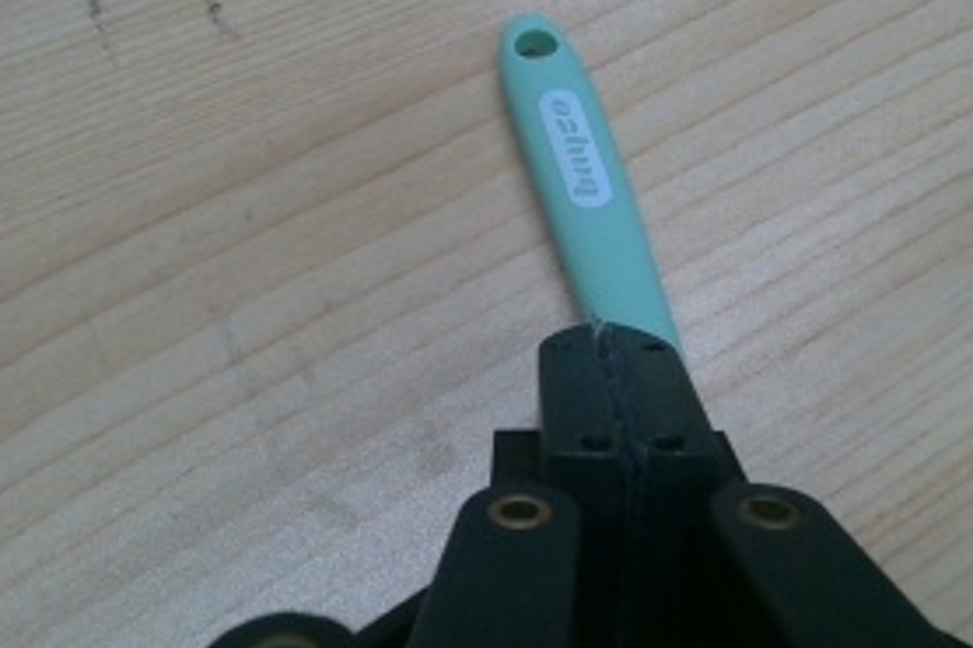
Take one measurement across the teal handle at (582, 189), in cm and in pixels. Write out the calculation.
Physical size ≈ 1.4 cm
Edge pixels: (545, 203), (624, 175)
Size in pixels = √((624 − 545)² + (203 − 175)²) = 84 px
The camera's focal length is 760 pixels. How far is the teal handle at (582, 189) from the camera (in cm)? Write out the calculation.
Distance from the camera = focal length × physical size ÷ size in pixels = 760 × 1.4 ÷ 84 = 12.7 cm
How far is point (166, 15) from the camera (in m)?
0.15
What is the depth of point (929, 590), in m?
0.10
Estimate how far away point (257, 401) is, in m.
0.12
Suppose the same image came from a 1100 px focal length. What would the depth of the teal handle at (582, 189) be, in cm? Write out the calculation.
Distance from the camera = focal length × physical size ÷ size in pixels = 1100 × 1.4 ÷ 84 = 18.3 cm
